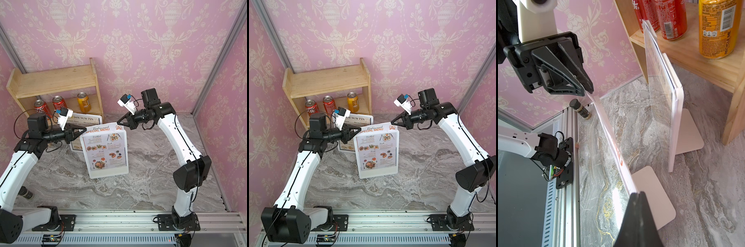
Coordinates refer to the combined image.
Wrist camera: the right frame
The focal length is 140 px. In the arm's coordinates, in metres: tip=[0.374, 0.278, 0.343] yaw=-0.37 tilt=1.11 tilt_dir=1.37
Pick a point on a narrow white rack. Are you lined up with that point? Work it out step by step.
Narrow white rack: at (654, 192)
Going straight down, the gripper lands at: (678, 219)
Offset right in the picture ≈ -0.056 m
Offset up in the picture ≈ 0.062 m
Picture right, in the arm's axes = (cos(yaw), sin(yaw)) = (cos(-0.37), sin(-0.37)) = (0.932, -0.362)
Picture up, in the arm's axes = (-sin(yaw), cos(yaw)) = (0.362, 0.932)
Move = offset right * picture right + offset up * picture up = -0.056 * (0.932, -0.362) + 0.062 * (0.362, 0.932) = (-0.030, 0.078) m
Target = tip + move = (0.374, 0.278) + (-0.030, 0.078) = (0.344, 0.356) m
Distance to move = sqrt((-0.030)^2 + 0.078^2) = 0.084 m
Lined up (within 0.02 m)? 0.084 >= 0.02, so no
